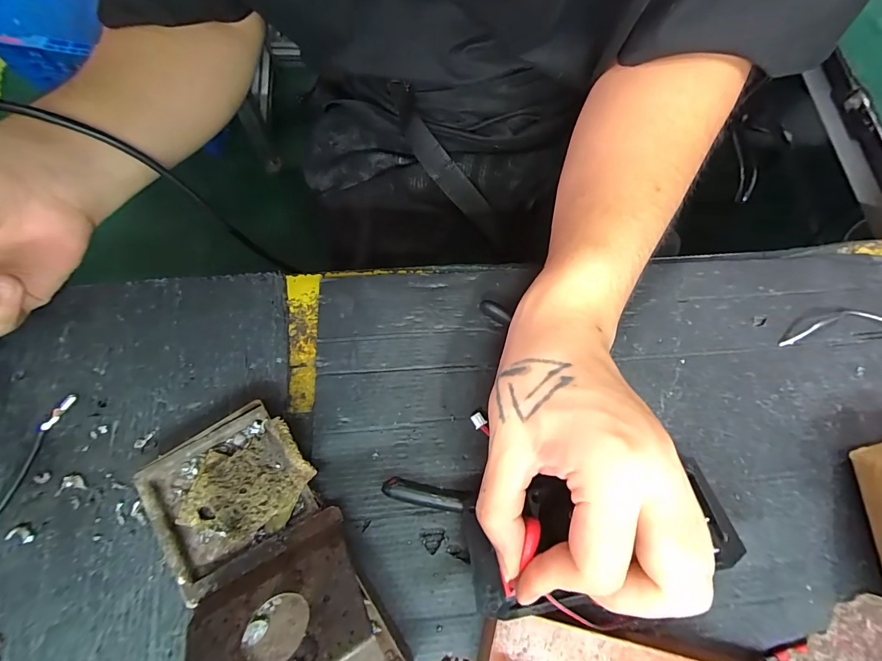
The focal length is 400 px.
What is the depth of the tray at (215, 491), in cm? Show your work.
Endpoints: (165, 561), (313, 467)
Real size ~ 9.2 cm
Size in the image = sqrt((313 - 165)**2 + (561 - 467)**2) = 175 px
Depth = focal length * real size / size in the image = 400 * 9.2 / 175 = 21.0 cm
